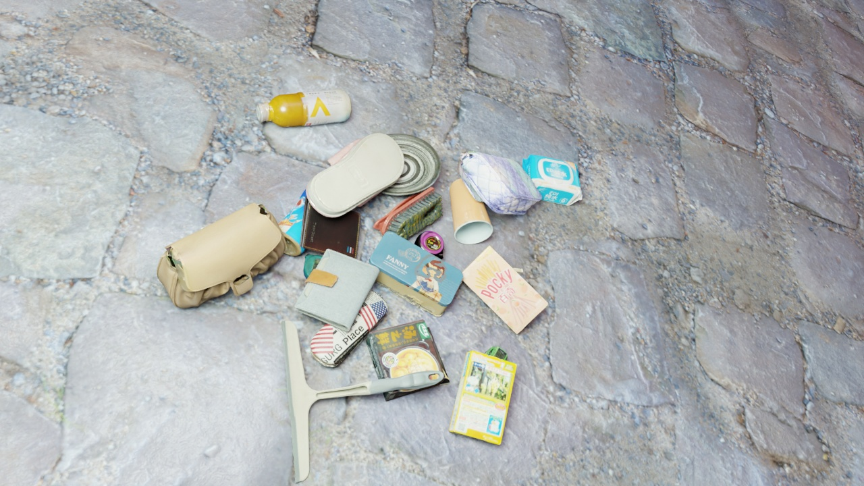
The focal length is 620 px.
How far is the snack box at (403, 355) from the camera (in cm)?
106.4
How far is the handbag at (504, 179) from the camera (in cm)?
126.9
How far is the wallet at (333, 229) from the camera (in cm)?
111.8
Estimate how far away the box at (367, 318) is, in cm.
106.2
